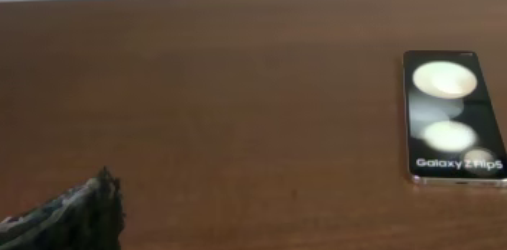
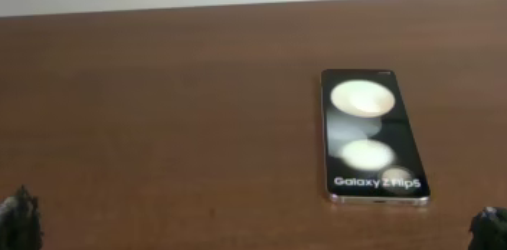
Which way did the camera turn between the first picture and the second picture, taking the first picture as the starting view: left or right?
right
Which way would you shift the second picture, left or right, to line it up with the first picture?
right
